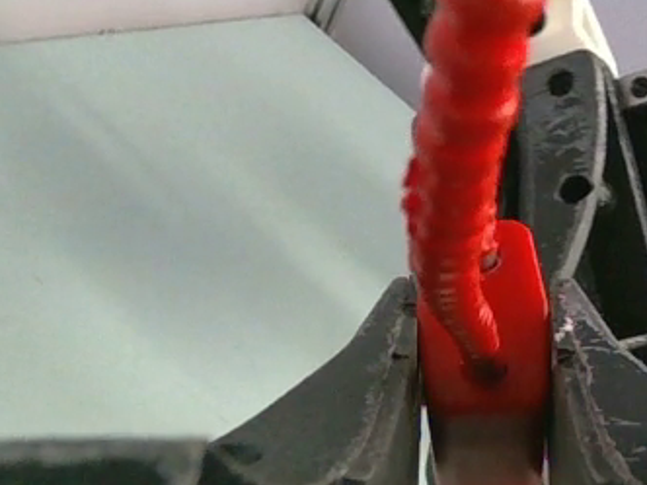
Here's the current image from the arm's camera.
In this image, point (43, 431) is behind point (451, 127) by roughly 44.5 cm.
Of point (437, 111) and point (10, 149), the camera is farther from point (10, 149).
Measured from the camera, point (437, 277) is 8.8 cm away.
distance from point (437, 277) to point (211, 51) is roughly 81.6 cm
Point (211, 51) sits 87.1 cm from the camera.
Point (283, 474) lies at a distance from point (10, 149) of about 64.2 cm.
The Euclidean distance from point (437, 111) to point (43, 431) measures 48.7 cm.
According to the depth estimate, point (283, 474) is 7.3 cm from the camera.
